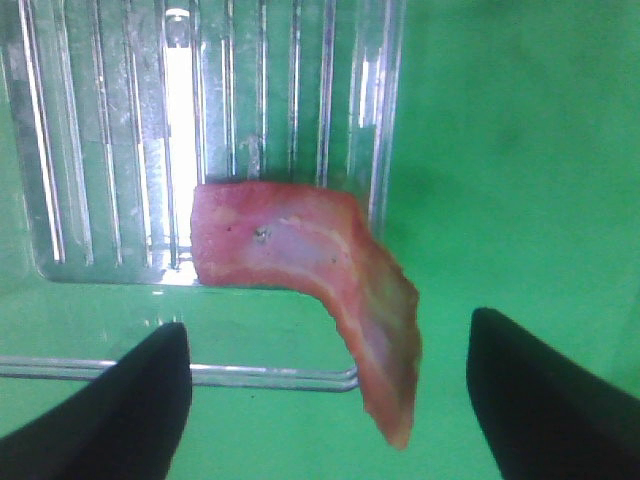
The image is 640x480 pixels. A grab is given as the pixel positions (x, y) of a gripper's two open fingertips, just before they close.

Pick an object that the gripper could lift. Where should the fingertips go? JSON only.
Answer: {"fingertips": [[352, 429], [383, 172]]}

